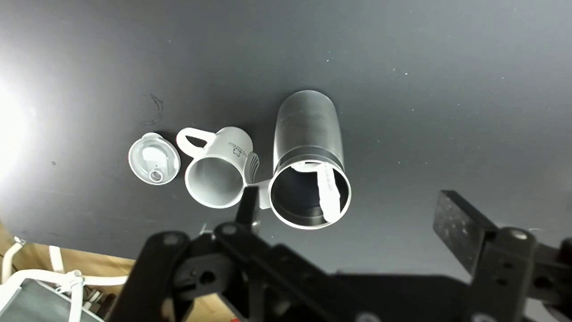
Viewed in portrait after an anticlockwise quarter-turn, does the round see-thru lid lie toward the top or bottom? bottom
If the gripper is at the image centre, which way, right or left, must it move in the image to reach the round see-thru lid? left
